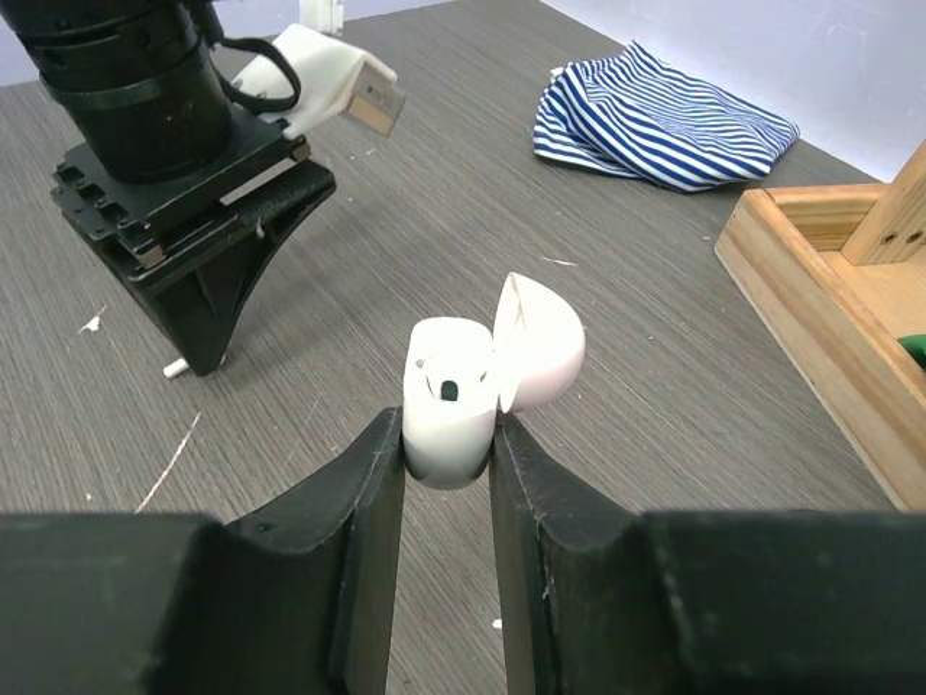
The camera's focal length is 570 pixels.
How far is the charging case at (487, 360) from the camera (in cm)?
12.7
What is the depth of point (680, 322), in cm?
36.3
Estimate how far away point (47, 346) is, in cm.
31.2
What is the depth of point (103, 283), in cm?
34.6
